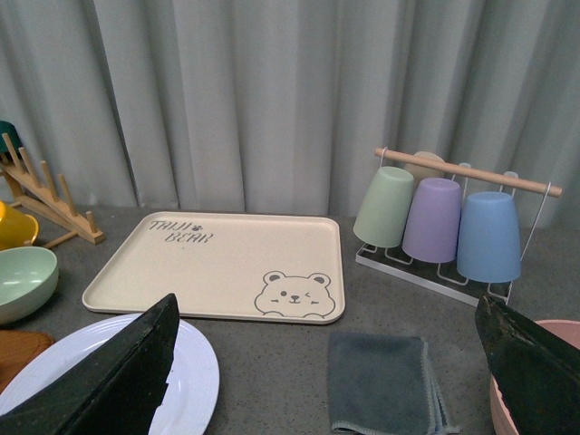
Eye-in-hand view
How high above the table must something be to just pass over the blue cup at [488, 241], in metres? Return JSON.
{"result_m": 0.163}

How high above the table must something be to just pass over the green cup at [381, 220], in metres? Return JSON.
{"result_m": 0.162}

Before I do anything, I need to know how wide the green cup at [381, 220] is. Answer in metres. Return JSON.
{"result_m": 0.069}

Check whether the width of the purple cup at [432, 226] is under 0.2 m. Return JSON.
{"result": true}

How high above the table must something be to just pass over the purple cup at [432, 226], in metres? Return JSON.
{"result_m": 0.162}

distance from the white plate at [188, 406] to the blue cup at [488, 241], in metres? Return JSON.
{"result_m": 0.405}

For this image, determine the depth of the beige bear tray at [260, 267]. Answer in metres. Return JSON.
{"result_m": 0.596}

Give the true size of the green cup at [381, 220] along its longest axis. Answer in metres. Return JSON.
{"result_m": 0.123}

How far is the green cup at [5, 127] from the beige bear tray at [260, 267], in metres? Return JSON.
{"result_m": 0.574}

